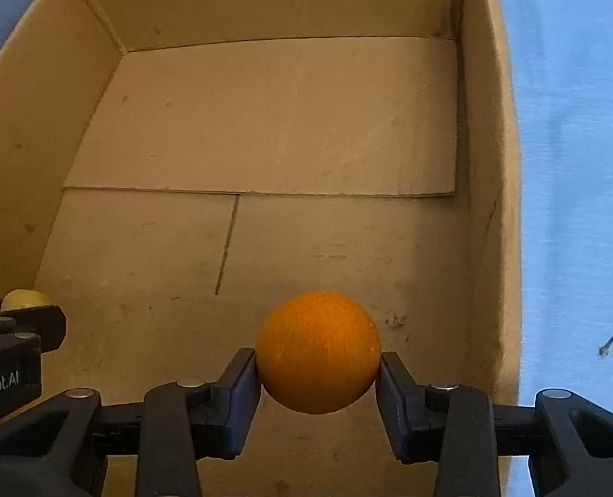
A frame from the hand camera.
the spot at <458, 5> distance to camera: 0.291 m
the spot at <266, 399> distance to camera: 0.245 m
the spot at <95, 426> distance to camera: 0.086 m
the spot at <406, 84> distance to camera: 0.309 m
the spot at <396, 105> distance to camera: 0.304 m
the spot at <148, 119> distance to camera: 0.343 m
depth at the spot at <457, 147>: 0.278 m
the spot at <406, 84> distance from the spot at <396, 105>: 0.019 m
